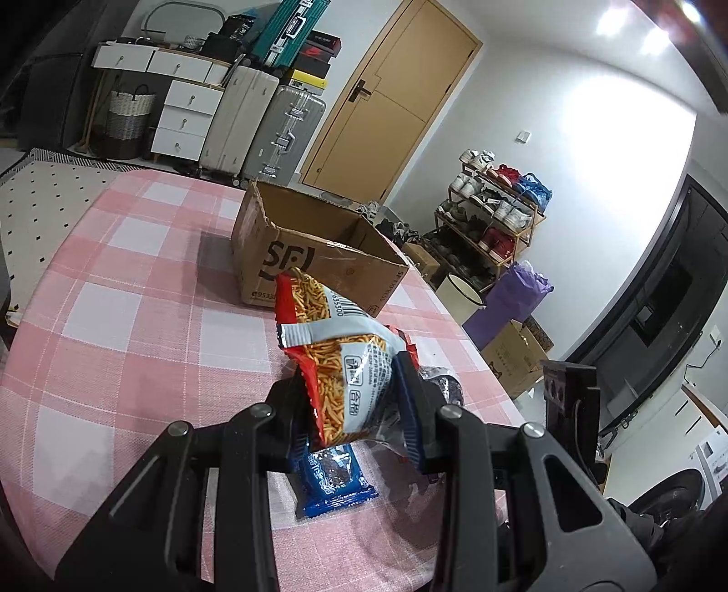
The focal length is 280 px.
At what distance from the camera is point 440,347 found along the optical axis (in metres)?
0.51

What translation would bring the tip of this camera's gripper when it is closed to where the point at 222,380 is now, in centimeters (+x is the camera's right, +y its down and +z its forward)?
(-13.3, 5.9, 11.9)

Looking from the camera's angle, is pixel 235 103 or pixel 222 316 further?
pixel 235 103

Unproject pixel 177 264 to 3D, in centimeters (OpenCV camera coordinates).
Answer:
(-24.8, -3.1, 33.3)

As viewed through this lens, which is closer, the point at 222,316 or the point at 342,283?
the point at 222,316

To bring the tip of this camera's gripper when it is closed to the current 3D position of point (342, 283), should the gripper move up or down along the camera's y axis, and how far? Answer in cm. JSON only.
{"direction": "up", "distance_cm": 4.1}

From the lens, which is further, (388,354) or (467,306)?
(467,306)

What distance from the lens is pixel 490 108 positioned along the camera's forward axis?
2.25 metres

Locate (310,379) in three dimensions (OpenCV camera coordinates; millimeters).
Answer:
(-14, 29, 86)

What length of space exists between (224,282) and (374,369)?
0.33m

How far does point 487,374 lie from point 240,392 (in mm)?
476

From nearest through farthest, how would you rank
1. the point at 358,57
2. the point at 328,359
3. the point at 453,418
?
1. the point at 453,418
2. the point at 328,359
3. the point at 358,57

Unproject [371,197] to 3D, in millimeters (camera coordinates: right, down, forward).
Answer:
(180, -1055, 3177)

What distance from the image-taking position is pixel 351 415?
0.09m

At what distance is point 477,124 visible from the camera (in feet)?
7.86

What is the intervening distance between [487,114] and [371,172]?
4.812ft

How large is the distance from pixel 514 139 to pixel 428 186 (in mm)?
1112

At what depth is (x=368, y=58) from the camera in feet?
6.65

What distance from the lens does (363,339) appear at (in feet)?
0.33

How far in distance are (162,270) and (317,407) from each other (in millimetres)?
339

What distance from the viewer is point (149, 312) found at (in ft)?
0.83

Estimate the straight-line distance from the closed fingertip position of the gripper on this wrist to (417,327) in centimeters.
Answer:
41.1

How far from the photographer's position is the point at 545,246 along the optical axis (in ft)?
5.83

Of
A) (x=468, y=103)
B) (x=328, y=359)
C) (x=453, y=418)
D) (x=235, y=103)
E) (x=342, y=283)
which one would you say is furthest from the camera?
(x=468, y=103)

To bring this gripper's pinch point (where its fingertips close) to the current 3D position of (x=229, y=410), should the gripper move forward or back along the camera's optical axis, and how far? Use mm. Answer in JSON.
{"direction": "forward", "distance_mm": 98}

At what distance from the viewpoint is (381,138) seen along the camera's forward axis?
2.71 metres

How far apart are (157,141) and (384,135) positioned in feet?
7.30
